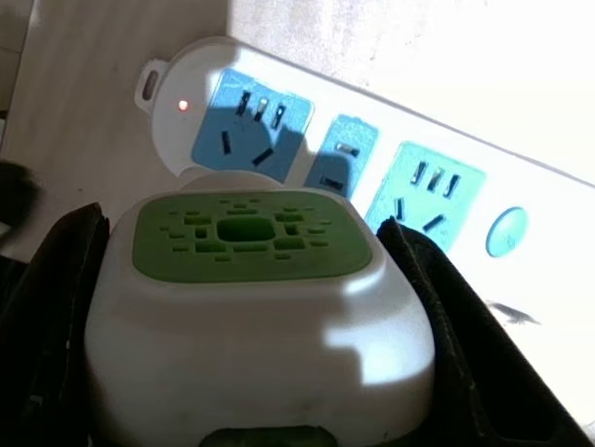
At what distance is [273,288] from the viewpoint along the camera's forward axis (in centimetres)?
8.2

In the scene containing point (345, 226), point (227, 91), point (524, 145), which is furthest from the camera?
point (524, 145)

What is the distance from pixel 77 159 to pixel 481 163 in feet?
0.504

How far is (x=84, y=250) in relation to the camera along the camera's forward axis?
0.098m

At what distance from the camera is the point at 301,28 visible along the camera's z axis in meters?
0.242

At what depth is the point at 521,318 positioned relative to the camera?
282 mm

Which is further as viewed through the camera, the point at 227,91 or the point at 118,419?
the point at 227,91

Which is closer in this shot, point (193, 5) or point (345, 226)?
point (345, 226)

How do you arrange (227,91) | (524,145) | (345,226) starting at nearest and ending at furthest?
(345,226) < (227,91) < (524,145)

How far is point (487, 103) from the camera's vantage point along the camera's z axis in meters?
0.258

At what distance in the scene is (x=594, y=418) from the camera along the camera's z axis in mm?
298

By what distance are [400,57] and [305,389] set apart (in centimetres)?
19.4

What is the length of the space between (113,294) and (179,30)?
0.177m

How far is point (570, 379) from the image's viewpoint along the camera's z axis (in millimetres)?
292

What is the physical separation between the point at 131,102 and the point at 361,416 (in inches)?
7.58

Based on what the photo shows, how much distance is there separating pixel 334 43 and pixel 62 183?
121 millimetres

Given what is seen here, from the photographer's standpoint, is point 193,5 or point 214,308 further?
point 193,5

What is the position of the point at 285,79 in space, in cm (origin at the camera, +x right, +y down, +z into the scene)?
(-0.5, -5.1, 22.8)

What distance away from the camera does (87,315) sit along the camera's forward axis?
3.55 inches

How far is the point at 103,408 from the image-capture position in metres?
0.078

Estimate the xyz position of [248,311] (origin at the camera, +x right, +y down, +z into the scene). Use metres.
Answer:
(-0.006, 0.011, 0.079)

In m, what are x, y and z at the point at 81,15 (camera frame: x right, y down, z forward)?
(-0.081, -0.079, 0.230)

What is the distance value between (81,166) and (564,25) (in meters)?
0.191
